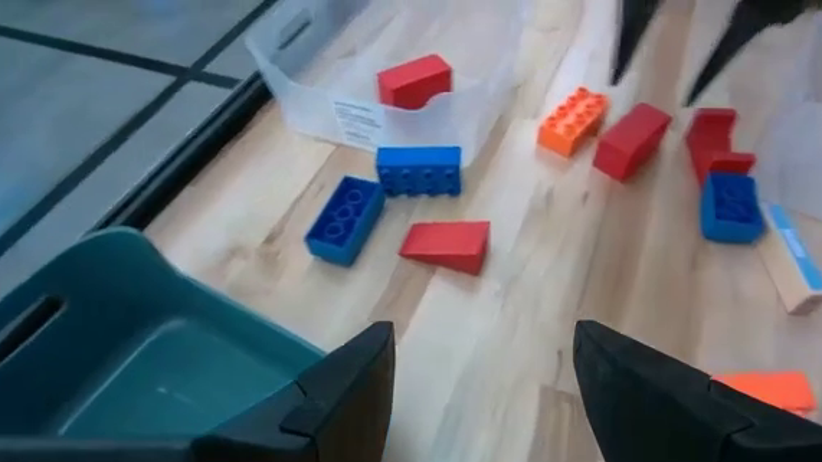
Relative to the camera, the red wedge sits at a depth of 32.1 cm.
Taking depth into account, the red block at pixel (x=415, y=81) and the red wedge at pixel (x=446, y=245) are 16.0 cm apart.
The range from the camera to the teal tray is 28.9 cm.
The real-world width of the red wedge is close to 3.2 cm.
